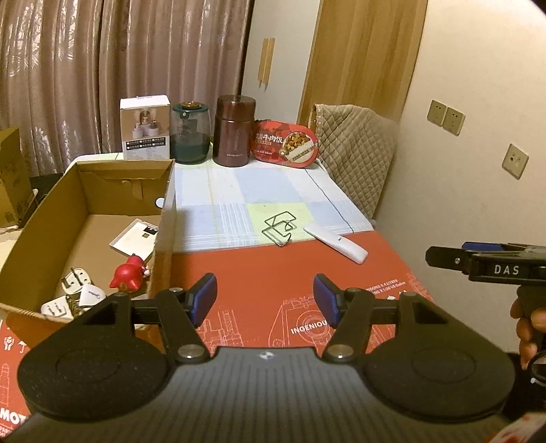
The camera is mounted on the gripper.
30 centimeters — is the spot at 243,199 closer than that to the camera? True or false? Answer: false
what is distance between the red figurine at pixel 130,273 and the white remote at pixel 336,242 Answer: around 38.4 centimeters
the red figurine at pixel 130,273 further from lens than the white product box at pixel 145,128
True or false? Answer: false
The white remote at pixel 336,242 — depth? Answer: around 50.1 centimeters
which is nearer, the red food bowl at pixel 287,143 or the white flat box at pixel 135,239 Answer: the white flat box
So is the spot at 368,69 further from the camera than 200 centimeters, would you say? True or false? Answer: false
